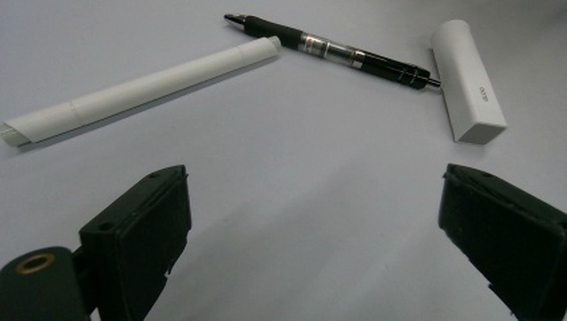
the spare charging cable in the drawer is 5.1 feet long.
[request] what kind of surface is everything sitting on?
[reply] everything is sitting on a plain, pale, flat surface.
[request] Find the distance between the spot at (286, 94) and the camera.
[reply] 0.173 m
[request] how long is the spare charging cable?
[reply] the spare charging cable is 5.1 feet long.
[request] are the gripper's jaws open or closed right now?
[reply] open
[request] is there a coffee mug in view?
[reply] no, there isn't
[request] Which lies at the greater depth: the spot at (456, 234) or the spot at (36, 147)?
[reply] The spot at (36, 147)
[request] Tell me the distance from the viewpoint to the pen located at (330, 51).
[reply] 0.186 m
